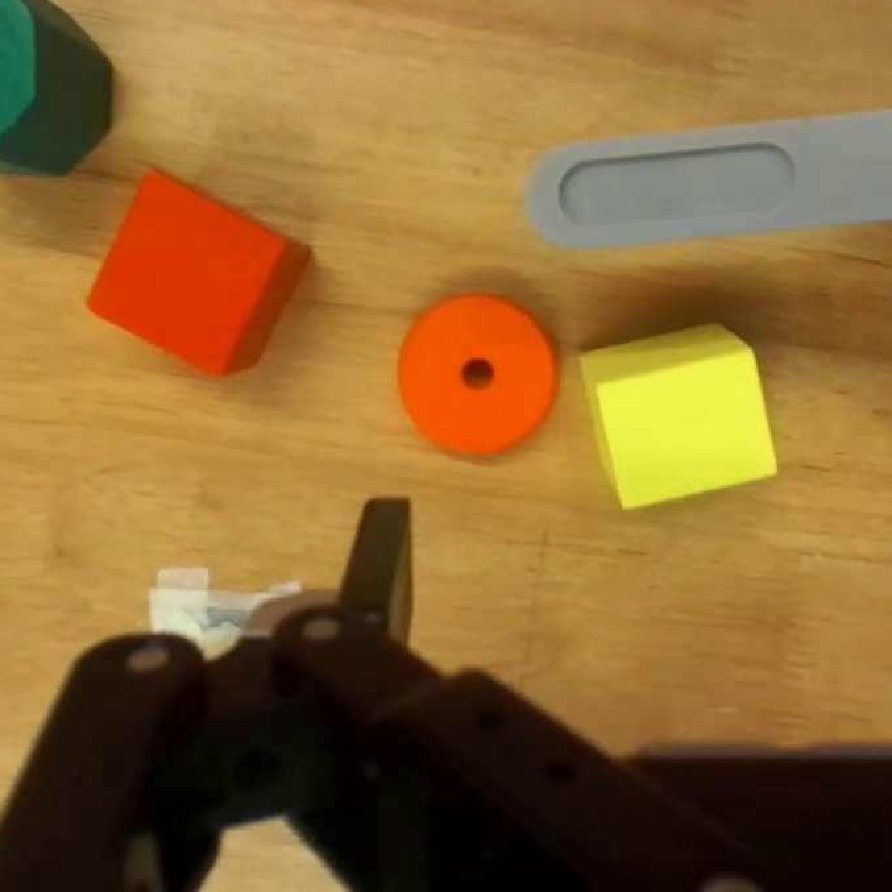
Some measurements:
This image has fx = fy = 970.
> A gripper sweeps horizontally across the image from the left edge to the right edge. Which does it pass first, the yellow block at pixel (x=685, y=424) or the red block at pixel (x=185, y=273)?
the red block
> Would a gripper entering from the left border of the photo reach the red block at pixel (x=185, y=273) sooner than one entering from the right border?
yes
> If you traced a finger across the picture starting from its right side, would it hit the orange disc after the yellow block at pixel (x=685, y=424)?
yes
